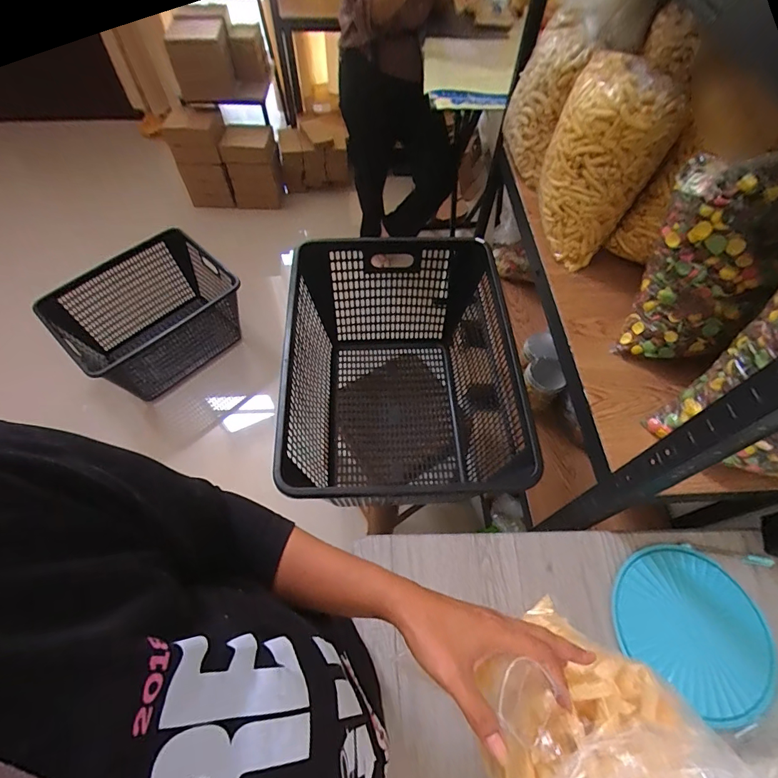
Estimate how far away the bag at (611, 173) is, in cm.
70.8
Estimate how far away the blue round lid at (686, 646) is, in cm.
57.7
